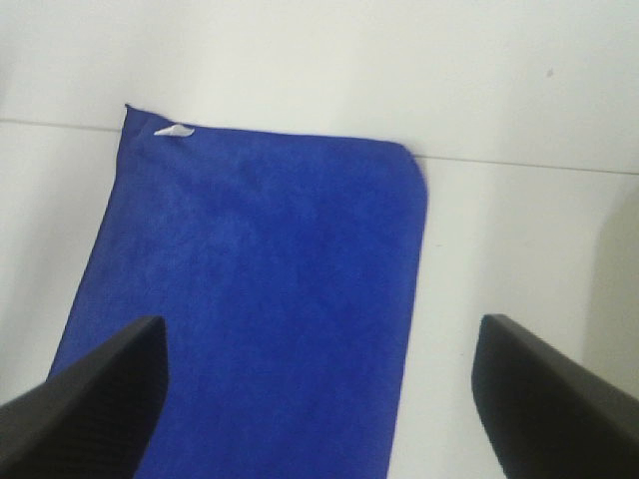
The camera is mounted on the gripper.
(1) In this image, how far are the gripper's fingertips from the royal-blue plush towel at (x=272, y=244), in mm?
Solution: Measured at the fingertips, my distance to the royal-blue plush towel is 366 mm.
